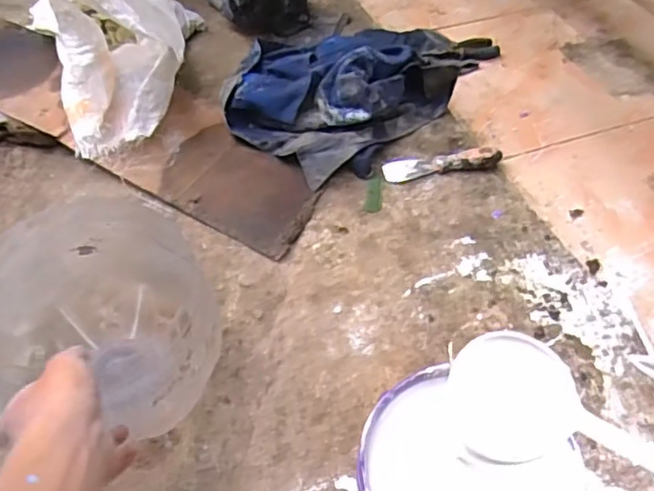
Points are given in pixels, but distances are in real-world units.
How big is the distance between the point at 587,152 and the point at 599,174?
59mm

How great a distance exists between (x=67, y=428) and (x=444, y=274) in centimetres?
59.5

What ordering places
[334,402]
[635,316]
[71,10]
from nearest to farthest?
[334,402] → [635,316] → [71,10]

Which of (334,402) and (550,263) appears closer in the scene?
(334,402)

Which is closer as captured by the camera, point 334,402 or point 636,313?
point 334,402

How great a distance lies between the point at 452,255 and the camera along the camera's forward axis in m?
0.902

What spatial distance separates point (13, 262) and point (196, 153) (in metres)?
0.319

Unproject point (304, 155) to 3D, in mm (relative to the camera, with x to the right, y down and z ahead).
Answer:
(-35, -144, 993)

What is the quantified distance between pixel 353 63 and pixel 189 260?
1.643 ft

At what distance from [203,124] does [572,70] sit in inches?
29.53

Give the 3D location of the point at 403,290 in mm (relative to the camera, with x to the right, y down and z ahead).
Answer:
(107, 63, 858)

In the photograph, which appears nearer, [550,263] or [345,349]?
[345,349]

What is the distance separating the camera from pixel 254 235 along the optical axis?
0.928 metres

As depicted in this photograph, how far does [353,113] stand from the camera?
3.321 feet

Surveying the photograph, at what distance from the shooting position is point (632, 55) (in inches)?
51.28

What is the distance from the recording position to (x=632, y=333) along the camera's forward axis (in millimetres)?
835

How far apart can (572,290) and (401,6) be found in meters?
0.838

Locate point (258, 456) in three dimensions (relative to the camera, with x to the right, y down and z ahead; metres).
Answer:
(-0.079, 0.241, 0.713)

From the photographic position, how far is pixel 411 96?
1116 millimetres

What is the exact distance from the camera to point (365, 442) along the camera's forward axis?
521 millimetres

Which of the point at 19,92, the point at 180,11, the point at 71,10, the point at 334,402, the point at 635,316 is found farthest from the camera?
the point at 180,11

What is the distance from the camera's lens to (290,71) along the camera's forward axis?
3.435 feet

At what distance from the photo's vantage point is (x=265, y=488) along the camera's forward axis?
683mm
